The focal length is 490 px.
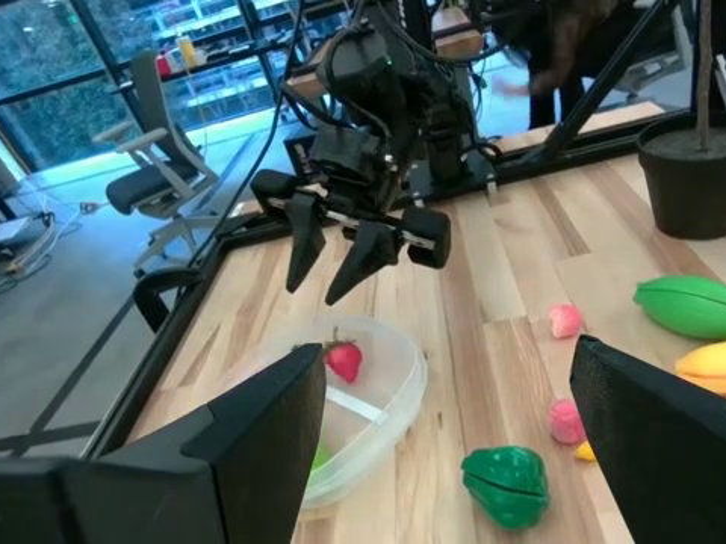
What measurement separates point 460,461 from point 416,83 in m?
0.327

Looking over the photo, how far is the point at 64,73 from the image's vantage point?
4.365m

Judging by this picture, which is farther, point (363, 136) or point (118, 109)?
point (118, 109)

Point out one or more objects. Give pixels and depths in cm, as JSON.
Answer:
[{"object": "small red strawberry", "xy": [345, 360], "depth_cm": 44.3}]

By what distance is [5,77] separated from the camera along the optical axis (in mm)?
4383

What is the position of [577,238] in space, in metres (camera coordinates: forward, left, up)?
(0.548, -0.247, 0.039)

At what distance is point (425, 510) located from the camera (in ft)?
1.087

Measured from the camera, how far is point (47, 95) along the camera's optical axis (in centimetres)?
445.0

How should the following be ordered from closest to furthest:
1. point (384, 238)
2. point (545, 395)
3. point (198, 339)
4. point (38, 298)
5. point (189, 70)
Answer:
1. point (545, 395)
2. point (384, 238)
3. point (198, 339)
4. point (38, 298)
5. point (189, 70)

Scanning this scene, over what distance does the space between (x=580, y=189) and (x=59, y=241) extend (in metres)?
4.086

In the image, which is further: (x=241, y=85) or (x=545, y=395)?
(x=241, y=85)

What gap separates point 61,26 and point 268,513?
521.5cm

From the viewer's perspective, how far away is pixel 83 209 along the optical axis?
161.76 inches

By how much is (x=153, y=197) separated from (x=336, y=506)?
8.920ft

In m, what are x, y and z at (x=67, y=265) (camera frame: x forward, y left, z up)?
(3.357, 1.935, 0.043)

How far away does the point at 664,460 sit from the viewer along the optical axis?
2.78 inches

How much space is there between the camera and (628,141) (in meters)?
0.681

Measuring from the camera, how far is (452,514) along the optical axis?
1.057ft
